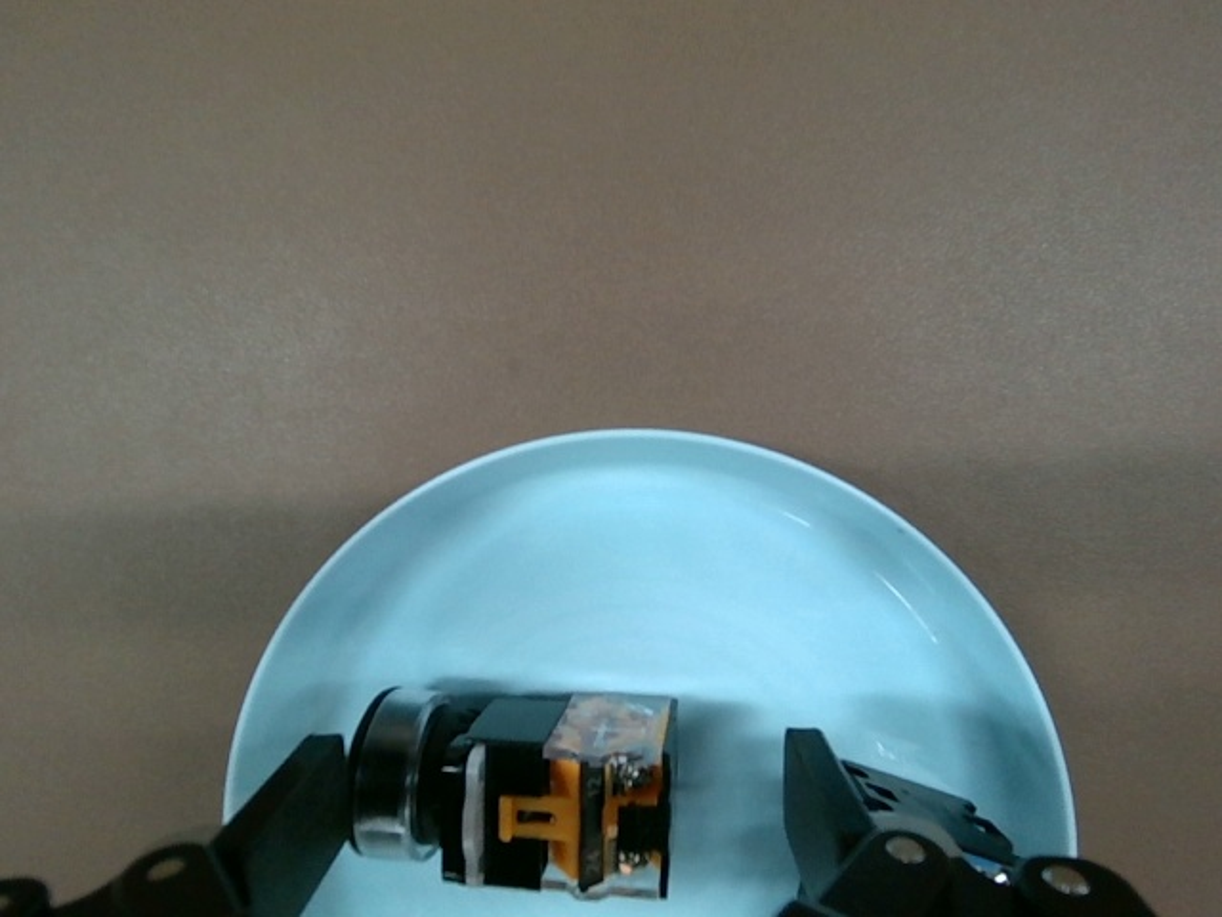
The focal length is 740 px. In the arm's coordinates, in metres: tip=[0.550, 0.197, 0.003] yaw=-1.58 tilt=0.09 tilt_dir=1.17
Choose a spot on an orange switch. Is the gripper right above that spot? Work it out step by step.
Orange switch: at (554, 797)
Spot straight below the gripper: (570, 746)
Offset right in the picture ≈ 0.000 m
Offset up in the picture ≈ 0.000 m
Picture right, in the arm's axes = (cos(yaw), sin(yaw)) = (cos(-1.58), sin(-1.58)) = (-0.009, -1.000)
Picture up, in the arm's axes = (-sin(yaw), cos(yaw)) = (1.000, -0.009)
Move = offset right * picture right + offset up * picture up = 0.000 * (-0.009, -1.000) + 0.000 * (1.000, -0.009) = (0.000, 0.000) m
New position = tip + move = (0.550, 0.197) + (0.000, 0.000) = (0.550, 0.197) m
Length of the move = sqrt(0.000^2 + 0.000^2) = 0.000 m
Lined up (within 0.02 m)? 0.000 < 0.02, so yes
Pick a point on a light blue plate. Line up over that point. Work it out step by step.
Light blue plate: at (650, 554)
Spot straight below the gripper: (570, 746)
Offset right in the picture ≈ 0.018 m
Offset up in the picture ≈ 0.041 m
Picture right, in the arm's axes = (cos(yaw), sin(yaw)) = (cos(-1.58), sin(-1.58)) = (-0.009, -1.000)
Picture up, in the arm's axes = (-sin(yaw), cos(yaw)) = (1.000, -0.009)
Move = offset right * picture right + offset up * picture up = 0.018 * (-0.009, -1.000) + 0.041 * (1.000, -0.009) = (0.041, -0.018) m
New position = tip + move = (0.550, 0.197) + (0.041, -0.018) = (0.591, 0.179) m
Length of the move = sqrt(0.041^2 + (-0.018)^2) = 0.045 m
Lined up before the move (within 0.02 m)? 0.045 >= 0.02, so no
